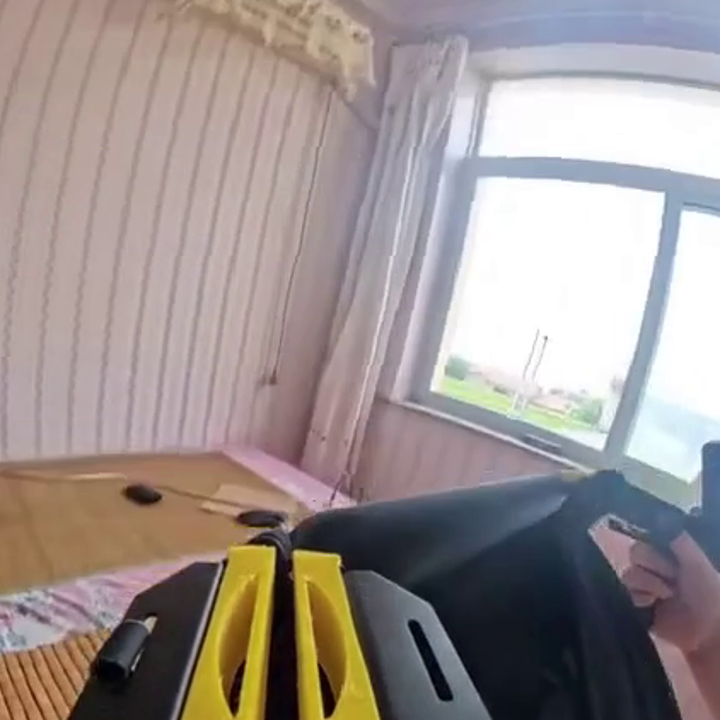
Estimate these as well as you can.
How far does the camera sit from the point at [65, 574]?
From where the picture was taken, the point at [65, 574] is about 83.1 centimeters away.
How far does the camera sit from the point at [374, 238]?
From where the picture was taken, the point at [374, 238] is about 230.6 centimeters away.
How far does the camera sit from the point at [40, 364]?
From where the picture was taken, the point at [40, 364] is about 148.1 centimeters away.
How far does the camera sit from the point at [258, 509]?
From where the picture was taken, the point at [258, 509] is about 140.7 centimeters away.
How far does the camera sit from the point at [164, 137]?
From where the picture was taken, the point at [164, 137] is about 170.8 centimeters away.
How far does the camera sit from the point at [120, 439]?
From where the picture was taken, the point at [120, 439] is about 173.7 centimeters away.
